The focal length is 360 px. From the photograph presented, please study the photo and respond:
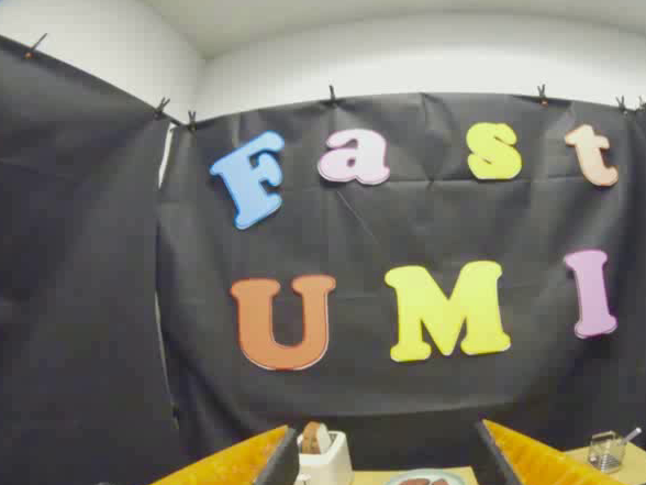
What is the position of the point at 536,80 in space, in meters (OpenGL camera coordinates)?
(0.890, 0.883, -1.253)

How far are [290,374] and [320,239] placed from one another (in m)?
0.478

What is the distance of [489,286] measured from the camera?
0.975 meters

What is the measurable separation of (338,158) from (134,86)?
1153 mm

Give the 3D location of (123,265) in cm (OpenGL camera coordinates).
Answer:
(-62.8, -5.6, -100.5)

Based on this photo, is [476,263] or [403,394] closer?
[403,394]

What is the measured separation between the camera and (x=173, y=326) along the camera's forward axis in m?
1.077

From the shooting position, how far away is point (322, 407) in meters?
0.930

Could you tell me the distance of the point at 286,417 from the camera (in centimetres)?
94.0

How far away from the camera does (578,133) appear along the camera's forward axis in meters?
1.095

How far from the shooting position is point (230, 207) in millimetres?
1222

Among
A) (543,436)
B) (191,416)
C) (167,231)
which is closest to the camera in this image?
(543,436)

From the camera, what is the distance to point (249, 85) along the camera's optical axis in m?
1.567

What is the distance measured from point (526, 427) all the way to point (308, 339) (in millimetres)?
727

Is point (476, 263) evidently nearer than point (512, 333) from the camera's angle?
No

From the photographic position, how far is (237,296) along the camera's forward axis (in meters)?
1.102

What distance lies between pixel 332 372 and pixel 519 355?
55.1cm
